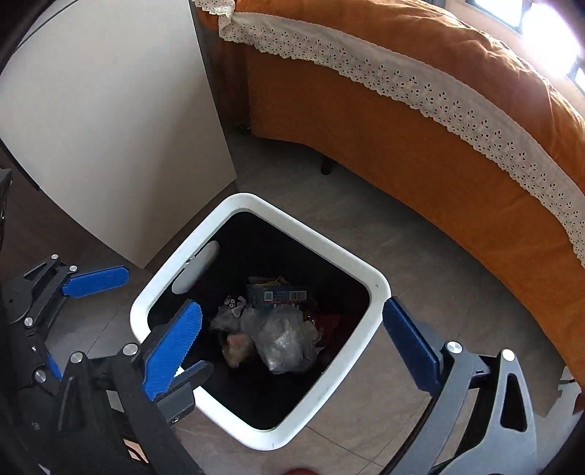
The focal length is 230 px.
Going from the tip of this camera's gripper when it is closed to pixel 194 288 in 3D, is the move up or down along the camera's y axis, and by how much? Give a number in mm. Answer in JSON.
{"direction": "down", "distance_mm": 24}

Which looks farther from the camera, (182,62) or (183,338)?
(182,62)

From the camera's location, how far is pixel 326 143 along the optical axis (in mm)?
480

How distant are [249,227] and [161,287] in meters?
0.13

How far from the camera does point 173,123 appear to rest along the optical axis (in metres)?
0.31

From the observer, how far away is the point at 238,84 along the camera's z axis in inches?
19.20

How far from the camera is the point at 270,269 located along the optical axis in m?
0.39

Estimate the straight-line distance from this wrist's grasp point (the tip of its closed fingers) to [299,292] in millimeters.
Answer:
232

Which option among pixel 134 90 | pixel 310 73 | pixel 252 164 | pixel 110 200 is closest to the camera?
pixel 134 90

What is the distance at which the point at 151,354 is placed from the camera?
2.45 inches

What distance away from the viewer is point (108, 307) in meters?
0.47

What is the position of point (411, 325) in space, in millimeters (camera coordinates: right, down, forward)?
(50, 36, 80)

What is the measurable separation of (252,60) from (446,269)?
69.1 cm

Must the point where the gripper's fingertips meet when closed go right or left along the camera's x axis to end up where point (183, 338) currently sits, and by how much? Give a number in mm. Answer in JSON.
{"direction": "left", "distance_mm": 51}

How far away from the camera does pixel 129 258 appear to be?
15.49 inches

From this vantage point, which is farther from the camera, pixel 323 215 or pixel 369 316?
pixel 323 215

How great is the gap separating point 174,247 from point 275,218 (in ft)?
1.29

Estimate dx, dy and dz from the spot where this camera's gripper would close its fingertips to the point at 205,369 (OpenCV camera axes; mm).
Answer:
(-49, 35, -27)

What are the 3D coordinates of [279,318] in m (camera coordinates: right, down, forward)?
(-0.020, 0.120, 0.331)

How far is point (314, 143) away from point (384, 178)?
18.8 cm

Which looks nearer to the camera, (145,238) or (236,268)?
(236,268)

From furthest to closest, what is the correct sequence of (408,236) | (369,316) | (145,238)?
(408,236), (145,238), (369,316)

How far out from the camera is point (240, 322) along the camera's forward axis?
347 millimetres

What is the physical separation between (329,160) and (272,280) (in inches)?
16.22

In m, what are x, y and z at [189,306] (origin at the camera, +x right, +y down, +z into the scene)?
(-0.050, 0.032, 0.098)

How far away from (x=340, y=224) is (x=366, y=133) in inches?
9.99

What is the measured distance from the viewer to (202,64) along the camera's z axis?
0.27 metres
